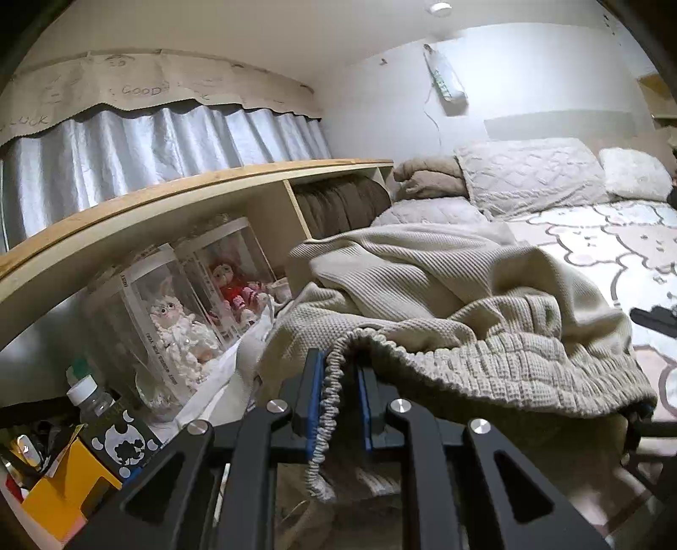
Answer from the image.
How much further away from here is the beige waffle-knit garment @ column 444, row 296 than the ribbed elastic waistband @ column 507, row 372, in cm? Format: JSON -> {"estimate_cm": 6.4}
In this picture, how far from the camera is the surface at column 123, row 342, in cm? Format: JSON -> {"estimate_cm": 26.5}
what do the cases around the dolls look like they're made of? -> they look like they're made of clear plastic.
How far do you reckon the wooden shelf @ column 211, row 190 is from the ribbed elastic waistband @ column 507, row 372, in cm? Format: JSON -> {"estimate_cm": 36.8}
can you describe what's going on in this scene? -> a pair of black gripper jaws is holding the gathered edge of a beige piece of clothing over a bed. a shelf with boxed dolls and small items runs along the left side, under a window with grey curtains. pillows and a cartoon-print bedspread are further back.
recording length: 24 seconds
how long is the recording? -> the recording is 24 seconds long.
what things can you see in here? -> there's a beige ribbed garment held by black grippers, a bed with pillows, a shelf with boxed dolls, a bottle with a white cap, a yellow box and some curtains.
